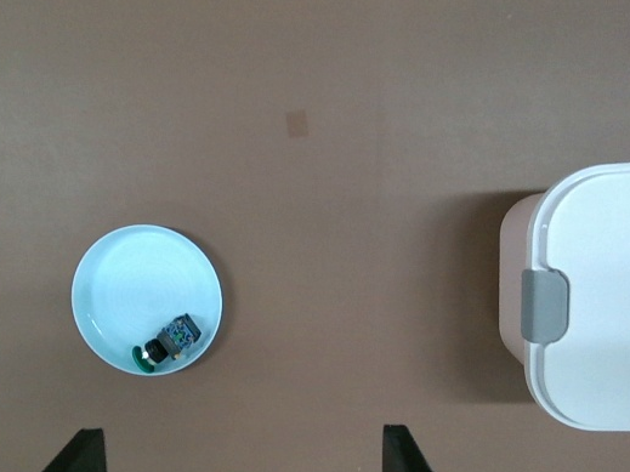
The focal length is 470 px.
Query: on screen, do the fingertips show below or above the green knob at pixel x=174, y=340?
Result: below
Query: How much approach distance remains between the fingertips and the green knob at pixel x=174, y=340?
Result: 388 millimetres
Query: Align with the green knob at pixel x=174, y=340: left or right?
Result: left
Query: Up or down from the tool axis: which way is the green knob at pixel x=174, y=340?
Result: down
